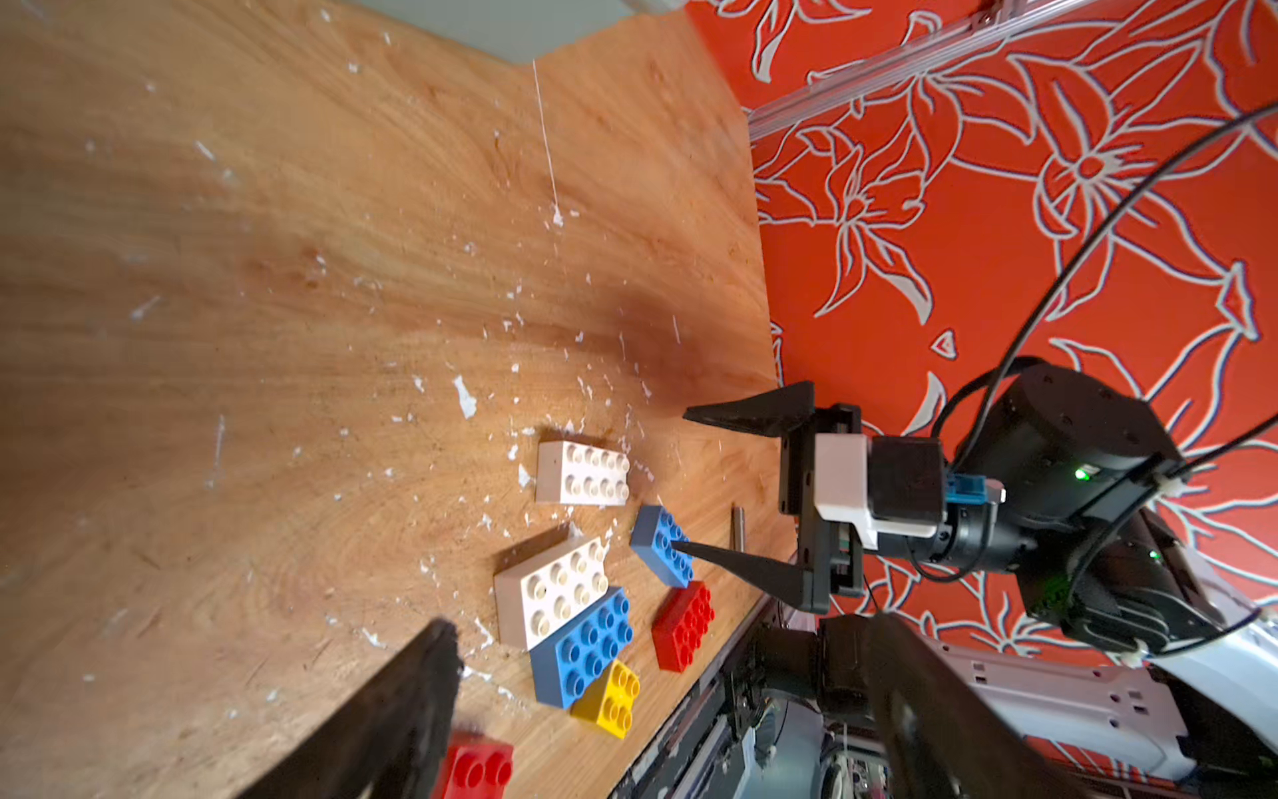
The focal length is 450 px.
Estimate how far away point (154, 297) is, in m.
0.131
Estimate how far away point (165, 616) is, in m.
0.125
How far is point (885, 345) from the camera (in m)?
0.727
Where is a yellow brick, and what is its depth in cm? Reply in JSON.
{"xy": [606, 706], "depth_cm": 25.1}
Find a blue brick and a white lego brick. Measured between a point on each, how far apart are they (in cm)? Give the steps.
Blue brick: pixel (579, 650), depth ≈ 23.3 cm
White lego brick: pixel (552, 586), depth ≈ 22.8 cm
Offset across the image ≈ 3.6 cm
Depth offset = 23.3 - 22.8 = 0.5 cm
Distance = √(offset across the image² + depth offset²) = √(3.6² + 0.5²) = 3.6 cm
